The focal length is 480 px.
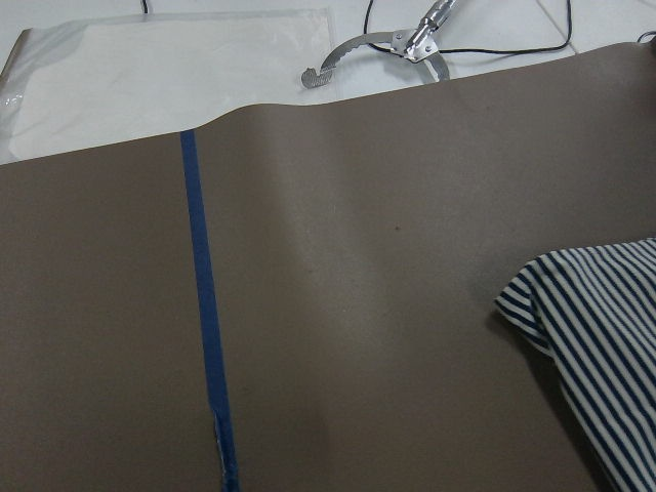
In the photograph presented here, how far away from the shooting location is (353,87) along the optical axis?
0.499 meters

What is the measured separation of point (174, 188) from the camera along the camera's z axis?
31.5 cm

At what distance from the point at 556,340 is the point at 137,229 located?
9.90 inches

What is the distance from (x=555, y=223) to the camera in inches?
11.62

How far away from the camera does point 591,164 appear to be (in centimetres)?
31.7

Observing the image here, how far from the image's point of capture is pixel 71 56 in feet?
1.722

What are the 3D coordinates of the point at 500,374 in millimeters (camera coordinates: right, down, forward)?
(90, 66, 250)

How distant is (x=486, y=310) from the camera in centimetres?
26.8

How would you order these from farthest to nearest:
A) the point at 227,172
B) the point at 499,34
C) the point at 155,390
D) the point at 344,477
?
the point at 499,34 → the point at 227,172 → the point at 155,390 → the point at 344,477

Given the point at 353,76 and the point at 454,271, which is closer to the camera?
the point at 454,271

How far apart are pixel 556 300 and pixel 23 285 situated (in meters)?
0.304

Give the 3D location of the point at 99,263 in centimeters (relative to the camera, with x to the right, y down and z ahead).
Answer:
(-13.8, 0.9, 28.9)

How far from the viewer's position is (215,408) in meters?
0.245

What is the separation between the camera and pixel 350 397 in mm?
246

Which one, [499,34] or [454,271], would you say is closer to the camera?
[454,271]

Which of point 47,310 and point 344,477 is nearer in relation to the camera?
point 344,477

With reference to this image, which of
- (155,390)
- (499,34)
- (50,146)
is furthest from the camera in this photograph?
(499,34)

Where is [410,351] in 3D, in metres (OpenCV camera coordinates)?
(0.044, 0.055, 0.258)

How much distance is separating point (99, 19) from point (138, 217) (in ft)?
1.264

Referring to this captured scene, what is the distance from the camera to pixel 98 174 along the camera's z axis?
1.059 feet

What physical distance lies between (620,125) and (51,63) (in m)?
0.555

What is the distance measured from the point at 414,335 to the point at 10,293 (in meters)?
0.236

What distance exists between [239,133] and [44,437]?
0.216 meters
